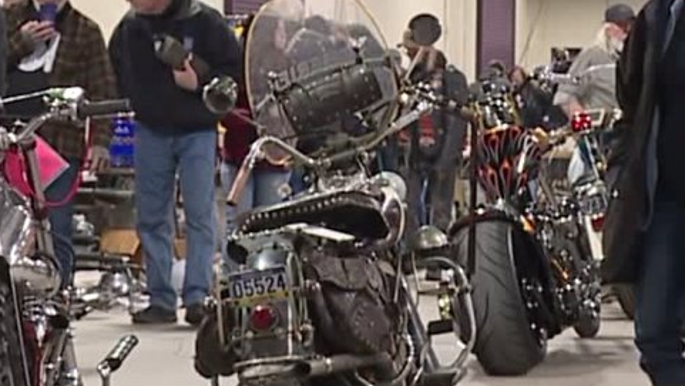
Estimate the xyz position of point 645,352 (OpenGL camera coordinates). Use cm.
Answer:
(74, -39, -1041)

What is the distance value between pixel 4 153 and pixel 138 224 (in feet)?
33.2

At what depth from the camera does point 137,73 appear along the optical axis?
62.1 ft

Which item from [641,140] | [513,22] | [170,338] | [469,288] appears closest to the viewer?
[641,140]

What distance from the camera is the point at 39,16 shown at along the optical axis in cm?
1955

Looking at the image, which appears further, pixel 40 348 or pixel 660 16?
pixel 660 16

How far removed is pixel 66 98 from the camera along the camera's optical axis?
943 centimetres

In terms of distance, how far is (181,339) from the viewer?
59.9 feet

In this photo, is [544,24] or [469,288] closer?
[469,288]

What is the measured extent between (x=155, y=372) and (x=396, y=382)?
4594 millimetres

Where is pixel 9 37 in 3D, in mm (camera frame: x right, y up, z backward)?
(-1467, 684, -18831)

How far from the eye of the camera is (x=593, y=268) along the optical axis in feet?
55.4

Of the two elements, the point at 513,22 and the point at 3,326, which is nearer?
the point at 3,326

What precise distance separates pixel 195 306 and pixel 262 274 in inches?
315

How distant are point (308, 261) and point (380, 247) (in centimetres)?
43

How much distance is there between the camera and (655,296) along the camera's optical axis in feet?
33.6

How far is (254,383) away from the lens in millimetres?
10622

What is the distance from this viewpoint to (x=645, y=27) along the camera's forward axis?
10398 mm

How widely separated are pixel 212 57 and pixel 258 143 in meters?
6.98

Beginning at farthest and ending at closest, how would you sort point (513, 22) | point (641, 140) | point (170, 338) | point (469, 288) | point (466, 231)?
point (513, 22)
point (170, 338)
point (466, 231)
point (469, 288)
point (641, 140)

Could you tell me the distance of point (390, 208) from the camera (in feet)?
37.7

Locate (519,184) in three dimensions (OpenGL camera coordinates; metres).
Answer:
(0.68, 0.03, -16.33)

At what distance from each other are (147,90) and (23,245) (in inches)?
396
